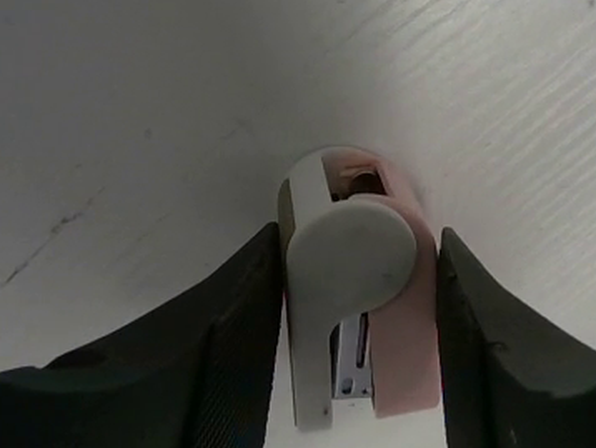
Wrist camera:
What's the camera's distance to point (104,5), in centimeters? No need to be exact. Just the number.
13
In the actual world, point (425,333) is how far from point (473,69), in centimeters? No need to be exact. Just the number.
6
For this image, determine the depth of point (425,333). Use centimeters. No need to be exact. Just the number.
14
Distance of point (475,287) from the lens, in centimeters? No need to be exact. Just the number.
10
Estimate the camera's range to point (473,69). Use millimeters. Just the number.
136
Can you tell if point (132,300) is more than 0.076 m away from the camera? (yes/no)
yes
